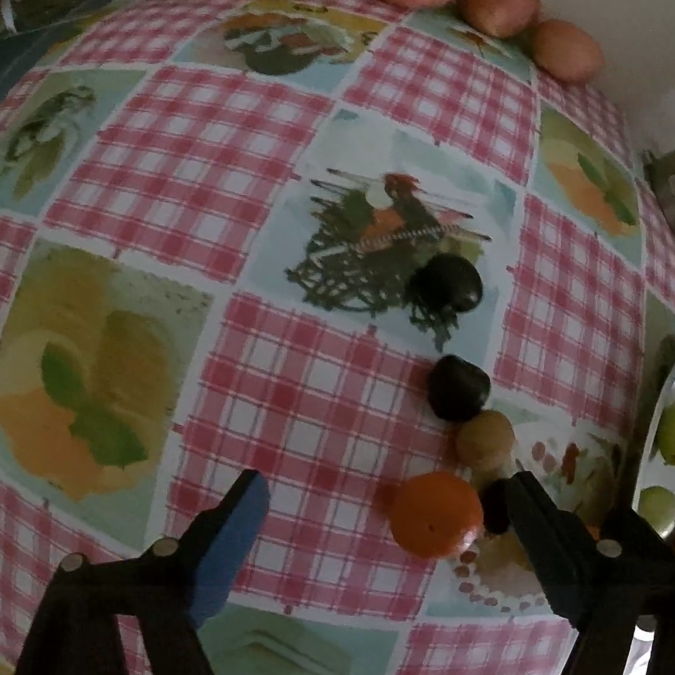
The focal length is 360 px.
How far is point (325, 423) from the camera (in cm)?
14.3
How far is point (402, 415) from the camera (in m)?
0.153
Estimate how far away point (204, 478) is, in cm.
12.7
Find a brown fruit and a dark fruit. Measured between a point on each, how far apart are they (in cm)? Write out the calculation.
Brown fruit: pixel (484, 442), depth ≈ 13.9 cm
Dark fruit: pixel (458, 386), depth ≈ 14.0 cm
Offset in the image plane ≈ 2.5 cm
Depth offset = 14.0 − 13.9 = 0.1 cm
Distance = √(offset in the image plane² + depth offset²) = √(2.5² + 0.1²) = 2.5 cm
